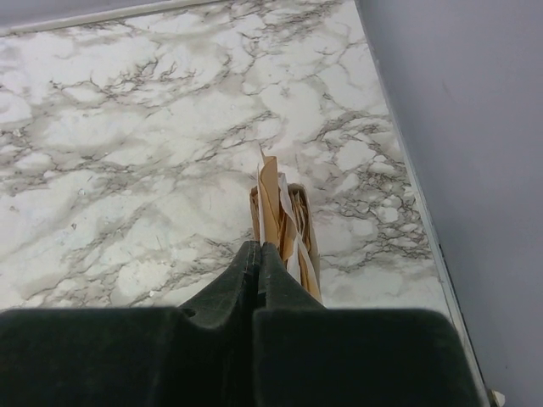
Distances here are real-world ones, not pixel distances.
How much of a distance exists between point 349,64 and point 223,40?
0.624ft

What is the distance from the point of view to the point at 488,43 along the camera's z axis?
342 mm

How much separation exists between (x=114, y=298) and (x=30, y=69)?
1.109 ft

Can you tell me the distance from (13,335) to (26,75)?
56.5cm

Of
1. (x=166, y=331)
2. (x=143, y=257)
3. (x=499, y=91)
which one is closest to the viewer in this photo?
(x=166, y=331)

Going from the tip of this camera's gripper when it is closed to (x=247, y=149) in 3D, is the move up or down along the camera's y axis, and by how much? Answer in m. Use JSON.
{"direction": "up", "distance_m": 0.097}

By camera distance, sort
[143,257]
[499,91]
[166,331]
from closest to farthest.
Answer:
[166,331]
[499,91]
[143,257]

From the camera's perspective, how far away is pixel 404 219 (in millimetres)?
463

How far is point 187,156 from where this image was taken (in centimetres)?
45.4

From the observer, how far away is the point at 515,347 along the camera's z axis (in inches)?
16.00

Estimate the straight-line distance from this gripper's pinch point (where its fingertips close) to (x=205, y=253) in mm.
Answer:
300

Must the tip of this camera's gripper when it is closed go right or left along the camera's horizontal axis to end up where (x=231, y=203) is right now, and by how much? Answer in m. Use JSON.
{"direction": "left", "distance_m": 0.052}

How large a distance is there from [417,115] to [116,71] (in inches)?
17.08

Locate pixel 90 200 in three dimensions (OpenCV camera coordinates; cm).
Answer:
(-24.1, -0.7, 43.4)

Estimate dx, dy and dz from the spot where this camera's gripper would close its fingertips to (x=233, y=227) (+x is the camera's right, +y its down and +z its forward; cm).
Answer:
(-4.8, 0.9, 29.4)

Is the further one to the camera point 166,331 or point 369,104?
point 369,104

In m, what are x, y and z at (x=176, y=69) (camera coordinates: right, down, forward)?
(-0.139, -0.195, 0.474)

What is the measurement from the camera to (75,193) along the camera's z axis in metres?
0.434

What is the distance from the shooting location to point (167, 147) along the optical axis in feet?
1.489

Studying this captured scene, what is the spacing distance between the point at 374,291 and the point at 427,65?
1.014ft

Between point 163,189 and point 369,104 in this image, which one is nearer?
point 163,189

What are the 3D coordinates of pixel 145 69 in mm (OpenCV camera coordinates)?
(-183, -194, 471)

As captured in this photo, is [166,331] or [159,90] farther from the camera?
[159,90]

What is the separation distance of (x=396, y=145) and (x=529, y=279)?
0.230 metres

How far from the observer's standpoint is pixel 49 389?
28 millimetres

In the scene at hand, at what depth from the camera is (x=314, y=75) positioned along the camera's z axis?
0.489m

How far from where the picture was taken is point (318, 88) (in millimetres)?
486
